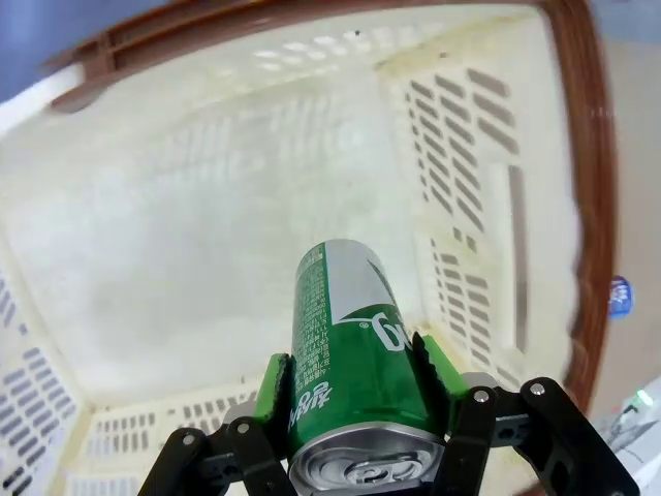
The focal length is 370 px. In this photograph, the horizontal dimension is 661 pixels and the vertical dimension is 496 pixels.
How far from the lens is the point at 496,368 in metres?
0.21

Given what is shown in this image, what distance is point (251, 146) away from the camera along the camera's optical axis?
0.26 metres

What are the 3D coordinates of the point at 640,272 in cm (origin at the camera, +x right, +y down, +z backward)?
(40.8, 0.7, -38.5)

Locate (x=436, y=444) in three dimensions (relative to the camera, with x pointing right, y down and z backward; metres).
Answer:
(0.028, 0.050, -0.095)

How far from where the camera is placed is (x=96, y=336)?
293mm

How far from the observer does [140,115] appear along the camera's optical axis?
23.4 cm

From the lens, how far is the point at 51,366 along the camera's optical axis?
278 mm

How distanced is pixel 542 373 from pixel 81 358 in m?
0.38

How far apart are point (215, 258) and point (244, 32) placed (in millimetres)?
234

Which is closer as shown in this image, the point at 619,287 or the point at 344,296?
the point at 344,296

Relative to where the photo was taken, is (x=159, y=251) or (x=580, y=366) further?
(x=159, y=251)

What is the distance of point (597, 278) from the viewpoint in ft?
0.35

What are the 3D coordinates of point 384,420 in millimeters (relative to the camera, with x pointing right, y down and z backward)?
(12, 40, -92)

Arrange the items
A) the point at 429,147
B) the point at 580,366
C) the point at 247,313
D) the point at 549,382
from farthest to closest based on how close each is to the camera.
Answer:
the point at 247,313 > the point at 429,147 > the point at 580,366 > the point at 549,382

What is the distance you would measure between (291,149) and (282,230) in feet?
0.21

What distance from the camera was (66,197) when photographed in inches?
9.65

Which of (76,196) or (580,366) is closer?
(580,366)

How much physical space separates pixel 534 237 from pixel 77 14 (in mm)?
349

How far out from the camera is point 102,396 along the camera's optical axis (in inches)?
12.49

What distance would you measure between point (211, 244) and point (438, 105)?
19.6 cm

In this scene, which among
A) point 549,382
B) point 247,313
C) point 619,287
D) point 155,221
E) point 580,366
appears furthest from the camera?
point 619,287

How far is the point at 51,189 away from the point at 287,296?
22.5cm

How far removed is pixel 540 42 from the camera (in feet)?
0.29
